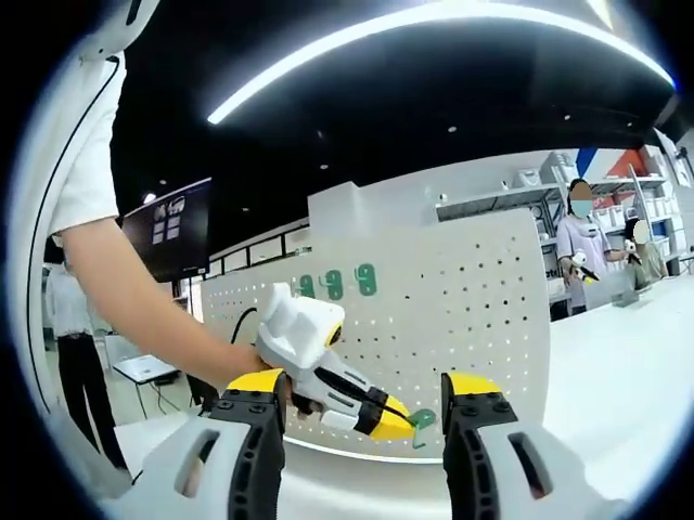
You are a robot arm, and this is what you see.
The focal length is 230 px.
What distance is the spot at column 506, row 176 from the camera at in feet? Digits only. 7.5
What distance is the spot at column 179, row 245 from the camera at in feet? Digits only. 2.0
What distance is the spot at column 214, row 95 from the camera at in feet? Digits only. 4.3
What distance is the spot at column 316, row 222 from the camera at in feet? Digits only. 10.3
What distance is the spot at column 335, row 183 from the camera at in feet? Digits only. 10.2
